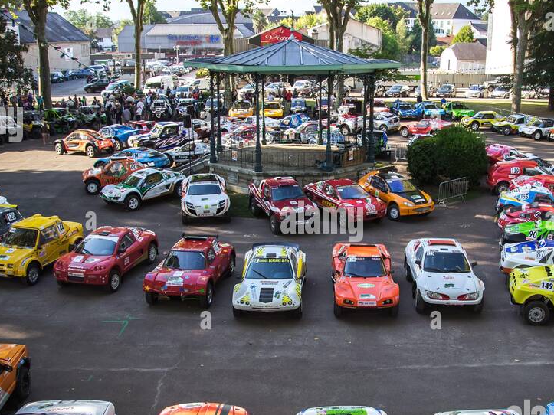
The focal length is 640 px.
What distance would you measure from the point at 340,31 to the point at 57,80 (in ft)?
164

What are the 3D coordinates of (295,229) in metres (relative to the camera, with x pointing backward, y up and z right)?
(-22.50, -0.77, 0.66)

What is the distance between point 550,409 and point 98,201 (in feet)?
68.3

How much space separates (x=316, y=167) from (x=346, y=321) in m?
13.7

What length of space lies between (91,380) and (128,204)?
13447 mm

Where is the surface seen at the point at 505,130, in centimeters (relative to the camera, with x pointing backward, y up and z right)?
(-4405, 531, 1577)

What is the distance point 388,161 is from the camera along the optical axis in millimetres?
33213

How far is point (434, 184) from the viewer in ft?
92.0

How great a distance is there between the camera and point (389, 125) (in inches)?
1641

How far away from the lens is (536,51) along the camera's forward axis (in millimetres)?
51974

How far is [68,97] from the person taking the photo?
211ft

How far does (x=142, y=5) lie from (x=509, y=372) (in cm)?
4260

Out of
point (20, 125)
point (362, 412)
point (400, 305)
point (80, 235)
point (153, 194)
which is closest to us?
point (362, 412)

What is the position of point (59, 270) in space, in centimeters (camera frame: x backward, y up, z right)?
(-1743, -170, -573)

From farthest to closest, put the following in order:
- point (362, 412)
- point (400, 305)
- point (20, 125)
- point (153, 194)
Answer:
point (20, 125), point (153, 194), point (400, 305), point (362, 412)

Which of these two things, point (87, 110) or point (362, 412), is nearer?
point (362, 412)

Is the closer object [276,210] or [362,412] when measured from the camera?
[362,412]

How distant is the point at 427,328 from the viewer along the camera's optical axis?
14.8 metres

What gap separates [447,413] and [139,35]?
46926 millimetres

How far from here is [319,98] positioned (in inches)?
1321

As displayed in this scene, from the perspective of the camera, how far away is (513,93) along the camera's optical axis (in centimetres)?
4967

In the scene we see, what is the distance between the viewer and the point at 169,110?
4800 centimetres

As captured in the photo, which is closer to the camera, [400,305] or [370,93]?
[400,305]
